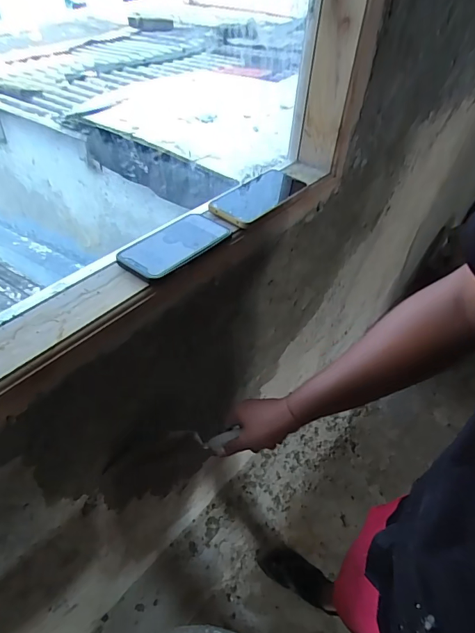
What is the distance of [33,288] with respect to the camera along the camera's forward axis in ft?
6.599

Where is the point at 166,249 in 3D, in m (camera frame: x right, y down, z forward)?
(-0.092, -0.079, 0.538)

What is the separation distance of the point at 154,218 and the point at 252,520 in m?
1.074

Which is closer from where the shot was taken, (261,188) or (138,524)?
(261,188)

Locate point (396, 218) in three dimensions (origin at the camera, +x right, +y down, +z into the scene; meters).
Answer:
(0.457, -0.265, 1.254)

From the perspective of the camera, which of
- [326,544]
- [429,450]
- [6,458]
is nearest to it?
[6,458]

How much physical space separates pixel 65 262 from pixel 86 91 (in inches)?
28.27

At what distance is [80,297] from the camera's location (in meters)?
0.478

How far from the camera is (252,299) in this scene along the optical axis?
29.68 inches

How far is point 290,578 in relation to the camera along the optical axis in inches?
41.82

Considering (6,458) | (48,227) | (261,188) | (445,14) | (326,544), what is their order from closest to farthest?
(6,458) → (261,188) → (445,14) → (326,544) → (48,227)

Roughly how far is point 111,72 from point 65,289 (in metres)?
1.968

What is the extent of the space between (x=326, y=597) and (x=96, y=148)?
153.5 cm

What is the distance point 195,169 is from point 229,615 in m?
1.270

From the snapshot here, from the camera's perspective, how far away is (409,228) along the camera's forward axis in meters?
1.440

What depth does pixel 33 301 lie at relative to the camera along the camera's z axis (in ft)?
1.537

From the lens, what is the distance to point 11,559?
0.511 m

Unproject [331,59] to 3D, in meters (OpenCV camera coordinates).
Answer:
(0.132, -0.355, 0.660)

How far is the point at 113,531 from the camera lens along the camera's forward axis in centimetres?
73.9

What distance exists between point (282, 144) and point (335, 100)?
762 mm

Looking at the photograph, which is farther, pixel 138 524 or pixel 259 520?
pixel 259 520

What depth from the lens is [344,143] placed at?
730 millimetres

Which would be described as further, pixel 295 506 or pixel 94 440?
pixel 295 506
